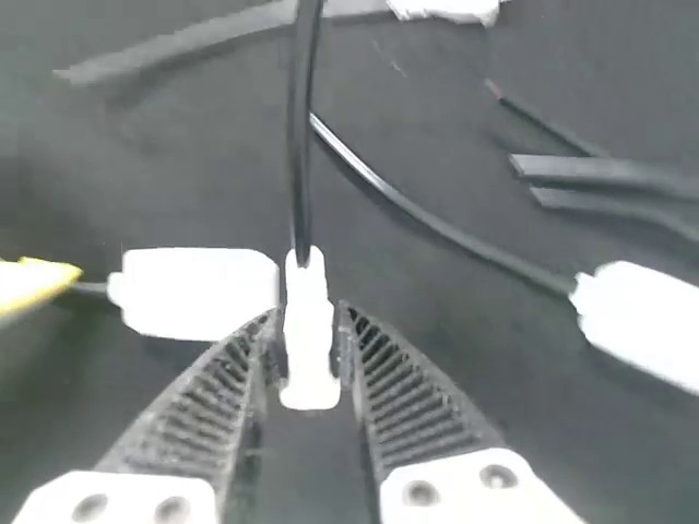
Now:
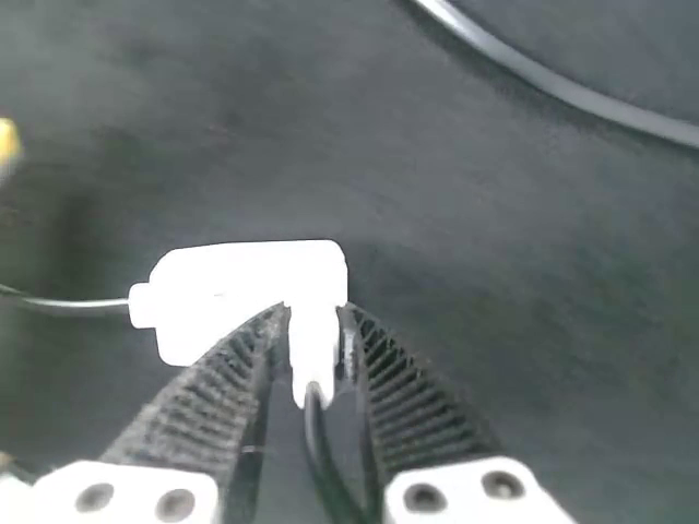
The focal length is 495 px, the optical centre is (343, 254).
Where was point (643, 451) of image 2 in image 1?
hidden
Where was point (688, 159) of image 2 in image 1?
[511, 281]
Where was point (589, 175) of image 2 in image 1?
[450, 279]
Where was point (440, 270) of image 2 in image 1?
hidden
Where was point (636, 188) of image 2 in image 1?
[479, 293]
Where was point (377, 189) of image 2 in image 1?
hidden
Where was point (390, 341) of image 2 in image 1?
on the gripper
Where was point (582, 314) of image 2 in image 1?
hidden
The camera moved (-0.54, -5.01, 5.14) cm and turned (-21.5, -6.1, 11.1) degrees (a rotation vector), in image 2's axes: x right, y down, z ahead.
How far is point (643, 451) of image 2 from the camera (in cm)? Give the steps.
Match in image 1: hidden, so can't triangulate
Depth ≈ 14.5 cm
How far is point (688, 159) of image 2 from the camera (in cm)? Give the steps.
Match in image 1: (511, 281)
Lens distortion: small
Without the rotation = (511, 281) rotated by (21.5, 6.1, -11.1) degrees = (569, 44)
Parallax in x = 569 − 688 = -119 px
Pixels from centre = 569 − 343 = 226 px
Depth = (focal length × move right − pixels from centre × move ahead) ÷ parallax = (495 × (-0.54) − 226 × 5.14) ÷ (-119) = (-267.3 − 1161.64) ÷ (-119) = -1428.94 ÷ (-119) = 12.0 cm
